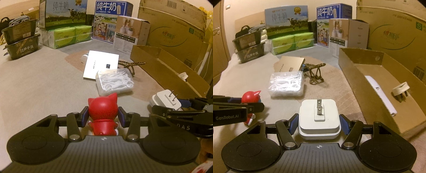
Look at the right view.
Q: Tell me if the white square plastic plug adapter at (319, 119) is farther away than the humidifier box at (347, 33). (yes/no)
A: No
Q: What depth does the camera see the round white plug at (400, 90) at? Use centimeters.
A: About 18.9 cm
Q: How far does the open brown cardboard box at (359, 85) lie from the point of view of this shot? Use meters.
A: About 0.192 m
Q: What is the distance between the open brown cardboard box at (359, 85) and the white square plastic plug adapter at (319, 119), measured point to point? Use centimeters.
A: About 12.3 cm
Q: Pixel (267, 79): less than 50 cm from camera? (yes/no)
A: Yes
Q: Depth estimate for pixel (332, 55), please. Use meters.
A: About 0.450 m
